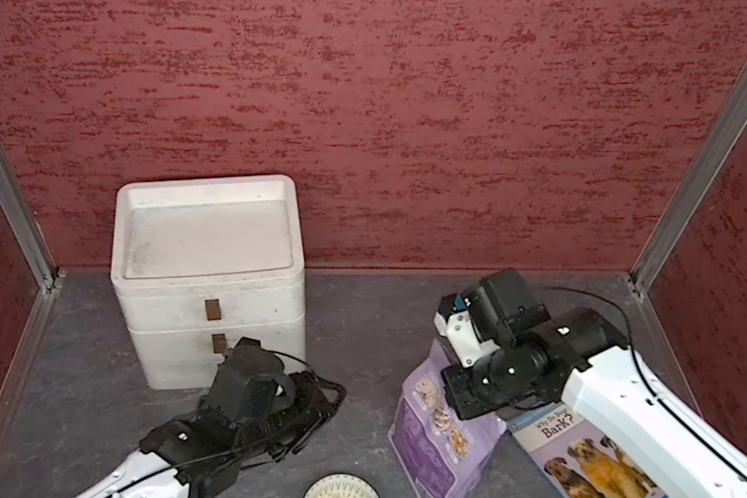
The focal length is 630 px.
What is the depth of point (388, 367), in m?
1.091
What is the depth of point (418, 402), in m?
0.888
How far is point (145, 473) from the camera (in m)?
0.550
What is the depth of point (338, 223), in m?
1.175
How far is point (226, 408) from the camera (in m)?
0.611
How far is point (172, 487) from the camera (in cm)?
55.0
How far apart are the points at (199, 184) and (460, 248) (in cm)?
53.9
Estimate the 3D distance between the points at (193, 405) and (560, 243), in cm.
75.7
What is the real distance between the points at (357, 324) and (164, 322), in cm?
37.7
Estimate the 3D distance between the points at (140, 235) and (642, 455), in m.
0.732
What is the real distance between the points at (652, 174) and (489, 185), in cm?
28.1
